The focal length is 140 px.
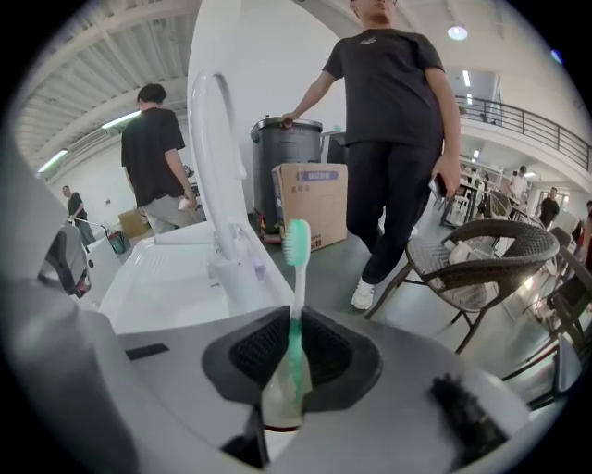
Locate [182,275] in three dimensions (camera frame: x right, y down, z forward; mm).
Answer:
(-279, 91, 271)

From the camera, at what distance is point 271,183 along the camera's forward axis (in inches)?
39.79

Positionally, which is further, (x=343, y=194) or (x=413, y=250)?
(x=343, y=194)

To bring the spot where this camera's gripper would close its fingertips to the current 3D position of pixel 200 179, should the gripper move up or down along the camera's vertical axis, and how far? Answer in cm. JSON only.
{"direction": "up", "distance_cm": 10.8}

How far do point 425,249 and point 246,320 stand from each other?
69.3 centimetres

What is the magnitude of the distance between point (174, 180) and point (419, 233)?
2.524m

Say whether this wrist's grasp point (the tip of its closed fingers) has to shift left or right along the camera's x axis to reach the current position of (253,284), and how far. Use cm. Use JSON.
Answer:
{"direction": "left", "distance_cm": 6.0}

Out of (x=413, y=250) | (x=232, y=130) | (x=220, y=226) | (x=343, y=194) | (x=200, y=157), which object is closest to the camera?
(x=200, y=157)

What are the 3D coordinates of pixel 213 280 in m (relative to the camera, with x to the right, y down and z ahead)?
(-0.157, 0.078, 0.226)

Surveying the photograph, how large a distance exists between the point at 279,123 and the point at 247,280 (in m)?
1.047

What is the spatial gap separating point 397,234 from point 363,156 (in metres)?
0.349

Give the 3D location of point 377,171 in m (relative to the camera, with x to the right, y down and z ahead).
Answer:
(0.295, -0.247, 0.454)

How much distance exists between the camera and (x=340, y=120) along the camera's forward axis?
139.2 cm

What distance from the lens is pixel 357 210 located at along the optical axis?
24.22 inches

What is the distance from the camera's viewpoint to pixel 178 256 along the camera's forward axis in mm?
328

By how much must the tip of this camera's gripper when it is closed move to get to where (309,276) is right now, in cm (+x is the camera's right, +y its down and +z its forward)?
(7.7, 21.3, 82.8)

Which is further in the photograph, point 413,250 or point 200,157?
point 413,250

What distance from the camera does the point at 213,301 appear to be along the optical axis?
22.2 cm

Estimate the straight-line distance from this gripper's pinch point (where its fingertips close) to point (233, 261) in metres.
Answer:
0.093

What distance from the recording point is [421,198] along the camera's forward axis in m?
0.396

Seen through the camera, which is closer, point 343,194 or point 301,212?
point 301,212

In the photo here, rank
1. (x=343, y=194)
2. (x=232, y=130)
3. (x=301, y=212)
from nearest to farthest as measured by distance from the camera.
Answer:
1. (x=232, y=130)
2. (x=301, y=212)
3. (x=343, y=194)

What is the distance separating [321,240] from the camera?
1.140 m

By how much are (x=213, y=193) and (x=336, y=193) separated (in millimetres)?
1085

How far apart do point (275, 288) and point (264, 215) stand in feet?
3.228

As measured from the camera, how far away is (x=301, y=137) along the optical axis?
92.5cm

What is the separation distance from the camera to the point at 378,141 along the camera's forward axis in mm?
386
